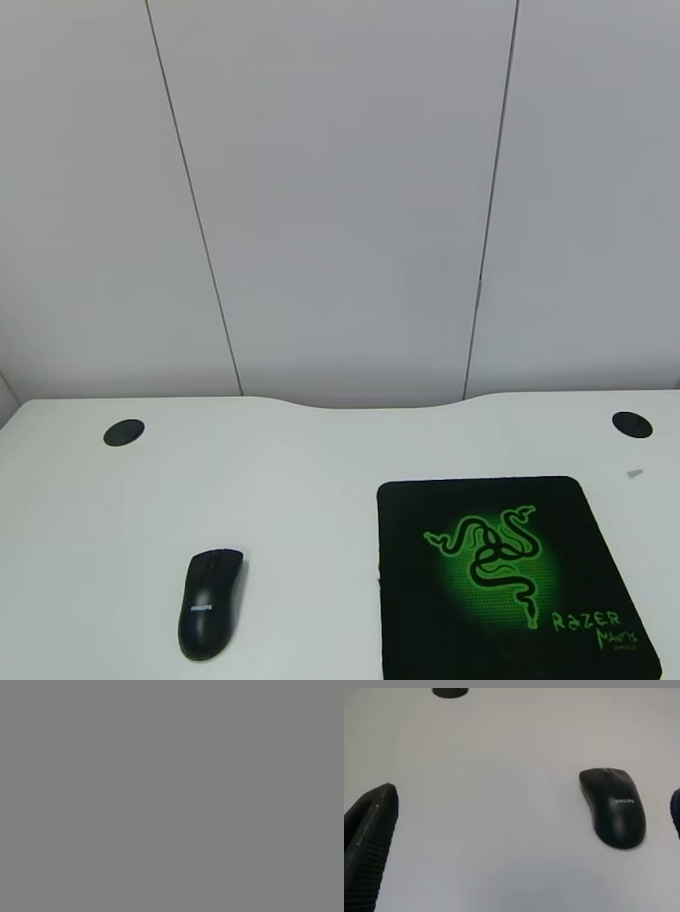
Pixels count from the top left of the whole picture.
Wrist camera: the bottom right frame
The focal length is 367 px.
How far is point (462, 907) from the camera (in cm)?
32.2
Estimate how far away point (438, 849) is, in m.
0.37
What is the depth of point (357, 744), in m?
0.48
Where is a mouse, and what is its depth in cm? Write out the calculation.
Location: (612, 806)
Endpoints: (591, 814), (640, 799)
Apparent size = √((640 - 591)² + (814 - 799)²) = 51 px
Actual size ≈ 5.2 cm
Depth = focal length · actual size / apparent size = 367 · 5.2 / 51 = 37.4 cm
